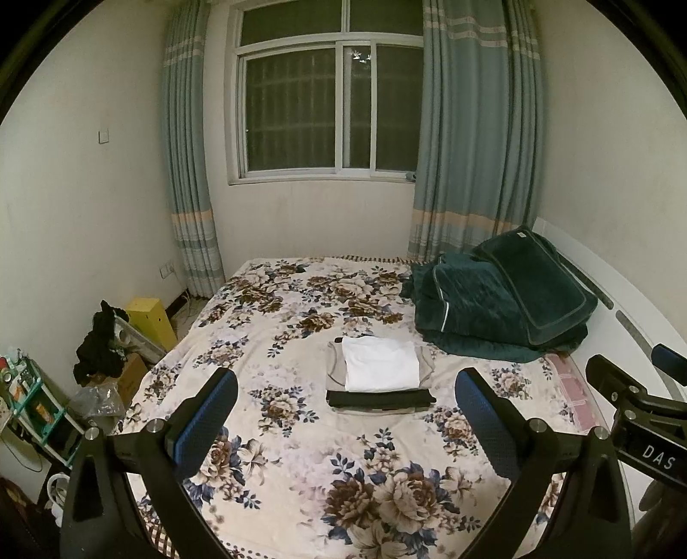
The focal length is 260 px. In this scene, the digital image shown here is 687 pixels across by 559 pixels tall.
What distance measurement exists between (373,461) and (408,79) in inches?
78.52

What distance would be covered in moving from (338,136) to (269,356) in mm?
1428

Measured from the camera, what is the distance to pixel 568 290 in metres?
0.826

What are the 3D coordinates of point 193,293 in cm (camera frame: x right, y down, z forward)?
(-131.9, 1.9, 200.1)

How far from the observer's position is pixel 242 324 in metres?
1.094

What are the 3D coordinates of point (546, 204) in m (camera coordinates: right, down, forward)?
(1.254, -0.544, 1.231)

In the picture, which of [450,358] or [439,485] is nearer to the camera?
[439,485]

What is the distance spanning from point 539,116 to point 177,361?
2345 millimetres

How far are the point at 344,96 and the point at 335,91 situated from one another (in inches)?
2.94

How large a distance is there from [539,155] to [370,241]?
1.324 meters

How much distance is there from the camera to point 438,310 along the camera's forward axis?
1.009 m

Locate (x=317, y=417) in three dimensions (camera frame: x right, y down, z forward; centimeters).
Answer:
(-8.9, 38.5, 73.8)

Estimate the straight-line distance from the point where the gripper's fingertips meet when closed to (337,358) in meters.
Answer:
0.652

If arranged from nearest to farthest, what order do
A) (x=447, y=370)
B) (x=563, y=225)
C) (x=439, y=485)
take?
1. (x=439, y=485)
2. (x=447, y=370)
3. (x=563, y=225)

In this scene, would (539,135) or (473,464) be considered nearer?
(473,464)

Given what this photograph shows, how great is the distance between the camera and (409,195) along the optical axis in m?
1.568

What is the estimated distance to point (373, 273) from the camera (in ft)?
4.888

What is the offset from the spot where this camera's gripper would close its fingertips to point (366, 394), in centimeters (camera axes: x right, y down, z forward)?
(5.6, 25.1, 56.4)

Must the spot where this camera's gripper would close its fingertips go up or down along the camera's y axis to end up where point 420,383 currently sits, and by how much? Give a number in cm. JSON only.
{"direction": "down", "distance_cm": 22.8}

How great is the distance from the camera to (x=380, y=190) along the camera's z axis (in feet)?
5.176

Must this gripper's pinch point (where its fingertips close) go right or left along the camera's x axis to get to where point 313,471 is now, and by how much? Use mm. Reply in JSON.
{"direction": "left", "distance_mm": 88}

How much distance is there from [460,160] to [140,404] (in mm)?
2020

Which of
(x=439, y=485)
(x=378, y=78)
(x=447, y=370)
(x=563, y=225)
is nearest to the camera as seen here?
(x=439, y=485)

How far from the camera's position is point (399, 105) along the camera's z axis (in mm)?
1383

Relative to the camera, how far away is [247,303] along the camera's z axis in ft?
4.030

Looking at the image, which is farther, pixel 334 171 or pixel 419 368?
pixel 334 171

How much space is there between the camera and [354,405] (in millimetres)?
702
